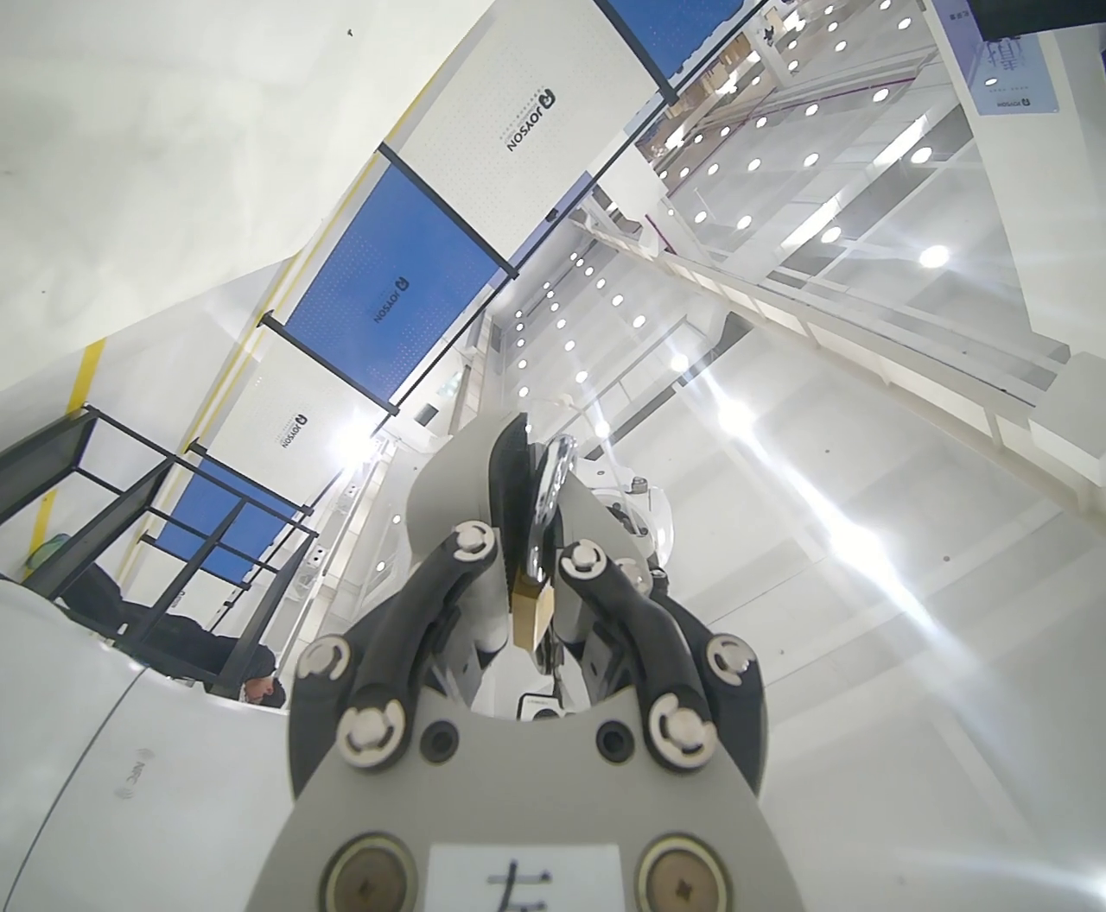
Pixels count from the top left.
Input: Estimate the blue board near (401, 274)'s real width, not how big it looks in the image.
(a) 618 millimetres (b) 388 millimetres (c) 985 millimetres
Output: c
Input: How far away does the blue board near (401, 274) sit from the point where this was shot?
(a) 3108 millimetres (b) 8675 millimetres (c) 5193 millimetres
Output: a
